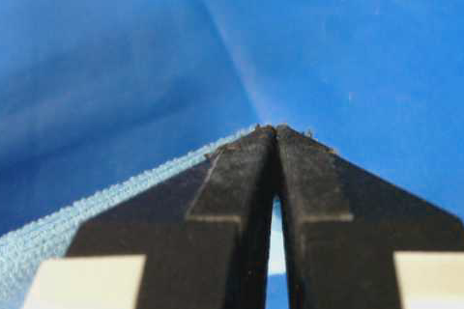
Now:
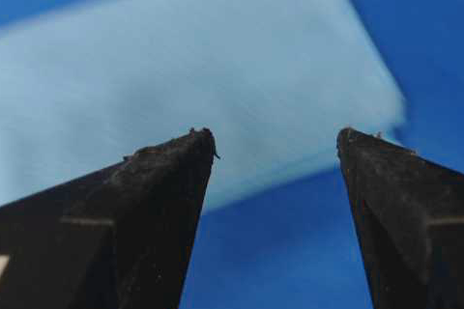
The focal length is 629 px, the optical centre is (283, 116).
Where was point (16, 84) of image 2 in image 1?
out of view
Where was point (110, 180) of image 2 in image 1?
on the gripper
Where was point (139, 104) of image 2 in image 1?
out of view
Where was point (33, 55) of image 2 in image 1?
out of view
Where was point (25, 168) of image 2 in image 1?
out of view
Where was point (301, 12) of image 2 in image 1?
[136, 8]
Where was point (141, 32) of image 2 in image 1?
out of view
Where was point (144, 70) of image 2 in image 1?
out of view
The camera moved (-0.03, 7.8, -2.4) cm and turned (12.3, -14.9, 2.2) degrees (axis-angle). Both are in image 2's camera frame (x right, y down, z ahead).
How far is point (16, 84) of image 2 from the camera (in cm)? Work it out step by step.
Match in image 1: out of view, so can't triangulate
Estimated depth ≈ 34.3 cm
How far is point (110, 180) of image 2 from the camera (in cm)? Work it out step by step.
Match in image 1: it moves with the camera, so can't triangulate
Estimated depth ≈ 10.5 cm
